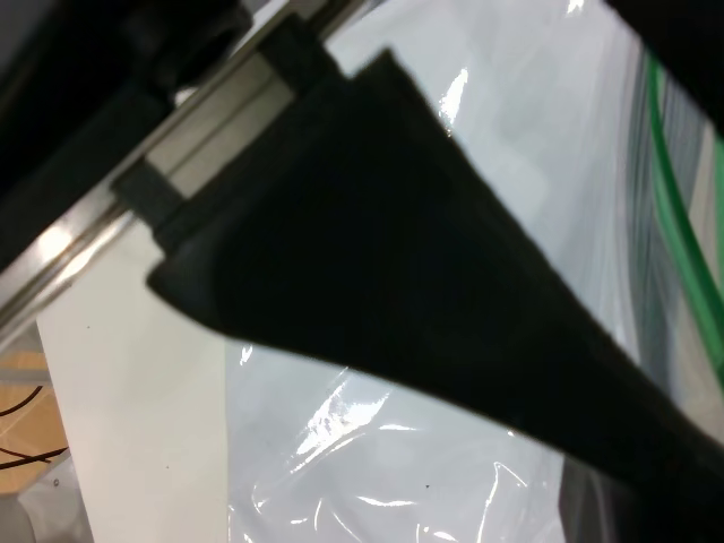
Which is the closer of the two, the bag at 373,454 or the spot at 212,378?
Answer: the bag at 373,454
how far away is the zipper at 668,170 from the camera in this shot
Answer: 200 millimeters
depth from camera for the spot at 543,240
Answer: 216 millimeters
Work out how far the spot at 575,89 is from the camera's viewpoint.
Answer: 217 millimeters
